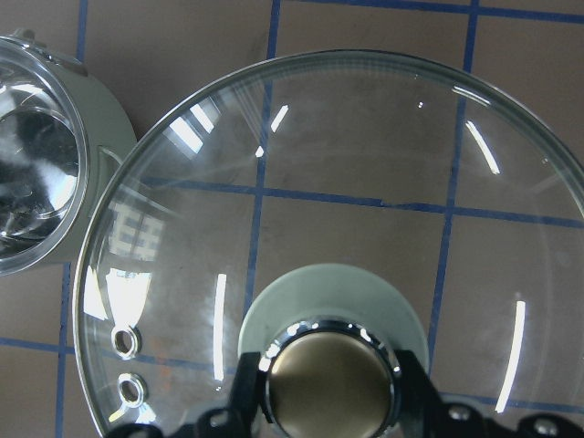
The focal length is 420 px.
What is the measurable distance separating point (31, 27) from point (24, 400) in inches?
19.52

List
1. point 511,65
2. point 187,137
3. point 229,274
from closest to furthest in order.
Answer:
point 187,137 < point 229,274 < point 511,65

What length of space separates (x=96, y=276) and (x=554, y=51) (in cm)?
54.5

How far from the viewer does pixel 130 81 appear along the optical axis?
0.530m

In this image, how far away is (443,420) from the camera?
0.357ft

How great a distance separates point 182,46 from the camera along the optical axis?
1.715 feet

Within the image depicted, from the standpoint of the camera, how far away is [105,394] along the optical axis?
0.200 m

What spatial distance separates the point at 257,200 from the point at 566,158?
37.7cm

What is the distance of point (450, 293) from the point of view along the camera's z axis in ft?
1.723

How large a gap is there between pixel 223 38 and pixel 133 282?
39.3cm

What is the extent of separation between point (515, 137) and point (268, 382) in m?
0.146

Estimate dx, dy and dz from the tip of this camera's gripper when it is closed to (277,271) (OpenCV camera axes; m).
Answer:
(-0.035, 0.007, 0.350)

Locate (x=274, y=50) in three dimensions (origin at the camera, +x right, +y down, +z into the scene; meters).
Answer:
(-0.029, -0.203, 0.516)

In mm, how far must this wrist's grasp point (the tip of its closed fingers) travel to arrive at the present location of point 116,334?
113

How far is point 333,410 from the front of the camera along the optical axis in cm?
13.2

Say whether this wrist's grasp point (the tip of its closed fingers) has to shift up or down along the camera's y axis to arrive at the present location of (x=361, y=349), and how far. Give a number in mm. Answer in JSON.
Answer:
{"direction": "up", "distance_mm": 18}

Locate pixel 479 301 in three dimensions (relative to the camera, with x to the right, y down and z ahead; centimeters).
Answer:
(22.6, 10.6, 52.3)

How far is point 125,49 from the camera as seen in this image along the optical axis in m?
0.527

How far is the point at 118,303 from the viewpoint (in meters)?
0.211

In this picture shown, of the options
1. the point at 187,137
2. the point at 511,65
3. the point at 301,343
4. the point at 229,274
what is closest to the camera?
the point at 301,343

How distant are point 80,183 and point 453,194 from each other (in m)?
0.413

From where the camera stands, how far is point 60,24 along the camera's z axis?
52.9 cm

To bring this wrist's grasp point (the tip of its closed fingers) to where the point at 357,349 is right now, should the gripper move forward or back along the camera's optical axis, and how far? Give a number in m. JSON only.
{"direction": "back", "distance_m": 0.027}

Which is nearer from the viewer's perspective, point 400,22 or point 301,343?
point 301,343

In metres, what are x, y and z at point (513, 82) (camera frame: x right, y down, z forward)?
(0.257, -0.160, 0.502)

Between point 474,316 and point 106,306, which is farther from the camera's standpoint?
point 474,316

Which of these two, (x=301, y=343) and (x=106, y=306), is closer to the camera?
(x=301, y=343)
